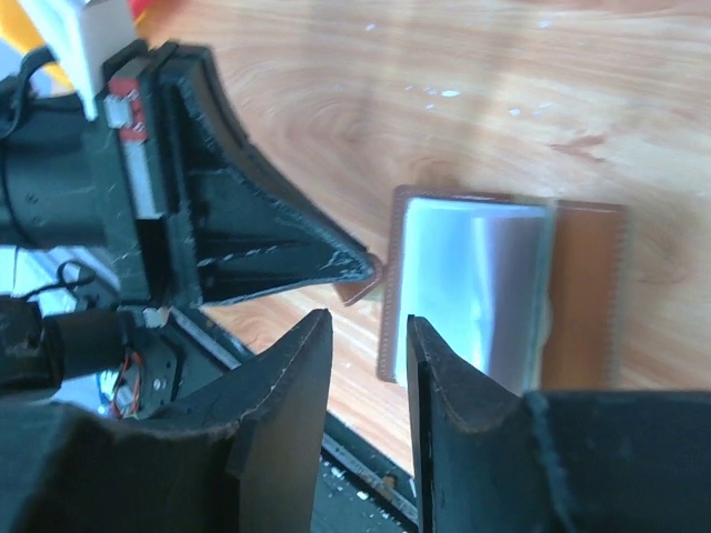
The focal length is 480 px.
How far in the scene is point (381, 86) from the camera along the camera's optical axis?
273 millimetres

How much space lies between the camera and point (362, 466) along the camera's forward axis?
0.31m

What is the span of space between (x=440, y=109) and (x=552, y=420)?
240mm

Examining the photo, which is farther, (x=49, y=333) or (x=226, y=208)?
(x=49, y=333)

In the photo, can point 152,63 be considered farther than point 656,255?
No

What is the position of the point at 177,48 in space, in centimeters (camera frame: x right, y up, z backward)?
(-6.7, 8.2, -18.2)

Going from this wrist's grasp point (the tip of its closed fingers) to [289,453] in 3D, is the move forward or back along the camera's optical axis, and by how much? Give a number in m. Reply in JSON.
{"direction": "back", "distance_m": 0.058}

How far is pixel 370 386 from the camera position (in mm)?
296

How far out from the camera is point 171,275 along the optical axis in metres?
0.20

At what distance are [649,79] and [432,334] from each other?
0.511 feet

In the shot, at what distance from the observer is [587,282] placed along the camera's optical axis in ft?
0.68

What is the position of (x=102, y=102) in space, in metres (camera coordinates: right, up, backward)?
(-0.078, 0.051, -0.151)

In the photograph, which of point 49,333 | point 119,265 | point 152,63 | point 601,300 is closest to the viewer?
point 152,63

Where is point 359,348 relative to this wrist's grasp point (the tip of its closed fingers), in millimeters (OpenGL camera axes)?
(-1, -34, -149)

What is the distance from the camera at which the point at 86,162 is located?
173mm

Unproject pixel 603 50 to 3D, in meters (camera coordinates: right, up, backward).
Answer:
(0.107, 0.093, -0.197)

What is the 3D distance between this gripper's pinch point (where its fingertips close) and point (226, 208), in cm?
8.5

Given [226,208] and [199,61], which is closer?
[199,61]

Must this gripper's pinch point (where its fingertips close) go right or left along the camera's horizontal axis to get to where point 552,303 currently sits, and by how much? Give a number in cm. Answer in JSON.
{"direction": "right", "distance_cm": 8.5}

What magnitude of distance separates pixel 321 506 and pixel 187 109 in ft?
0.91

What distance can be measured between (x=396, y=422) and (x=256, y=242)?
0.14 meters

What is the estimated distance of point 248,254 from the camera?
0.688 feet

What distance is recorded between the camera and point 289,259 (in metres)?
0.22

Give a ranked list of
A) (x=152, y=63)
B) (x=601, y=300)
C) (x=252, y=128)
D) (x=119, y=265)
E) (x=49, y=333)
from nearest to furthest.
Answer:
(x=152, y=63)
(x=119, y=265)
(x=601, y=300)
(x=252, y=128)
(x=49, y=333)

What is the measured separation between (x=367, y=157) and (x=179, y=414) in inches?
9.14

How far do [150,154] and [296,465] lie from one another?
0.12 meters

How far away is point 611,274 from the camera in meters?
0.20
